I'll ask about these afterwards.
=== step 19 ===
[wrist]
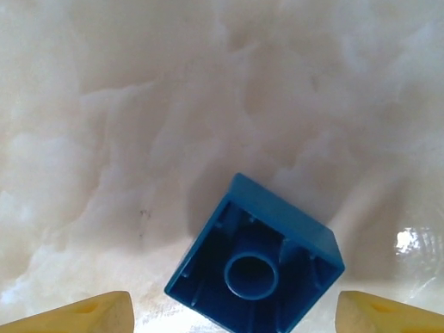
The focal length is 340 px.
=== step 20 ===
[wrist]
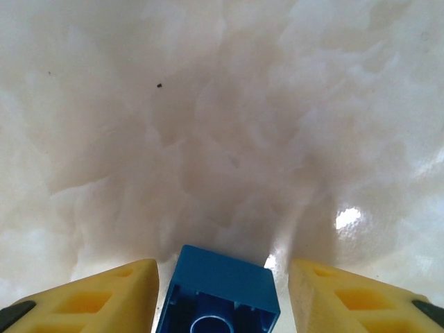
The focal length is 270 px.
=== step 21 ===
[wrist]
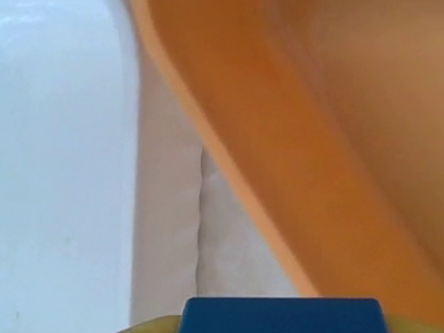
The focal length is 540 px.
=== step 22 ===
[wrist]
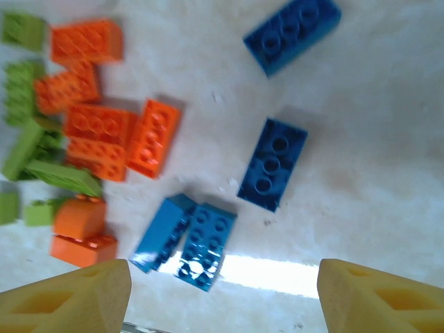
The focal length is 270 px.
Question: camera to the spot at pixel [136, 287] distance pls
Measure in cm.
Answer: 25.8 cm or so.

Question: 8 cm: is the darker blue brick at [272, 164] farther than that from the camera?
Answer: Yes

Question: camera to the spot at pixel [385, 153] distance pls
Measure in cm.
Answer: Its depth is about 20.0 cm.

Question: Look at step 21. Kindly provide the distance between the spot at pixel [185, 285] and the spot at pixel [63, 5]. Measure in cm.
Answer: My estimate is 13.0 cm.

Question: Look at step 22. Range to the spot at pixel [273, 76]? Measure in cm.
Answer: Roughly 22.0 cm.

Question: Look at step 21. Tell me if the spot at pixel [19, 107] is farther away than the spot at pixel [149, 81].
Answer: Yes

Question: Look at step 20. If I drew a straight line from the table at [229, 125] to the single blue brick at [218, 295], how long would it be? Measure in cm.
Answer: That's roughly 5.0 cm.

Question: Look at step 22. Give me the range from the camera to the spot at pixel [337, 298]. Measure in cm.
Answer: 8.0 cm or so.

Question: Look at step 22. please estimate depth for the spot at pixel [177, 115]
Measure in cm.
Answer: The depth is 23.3 cm.

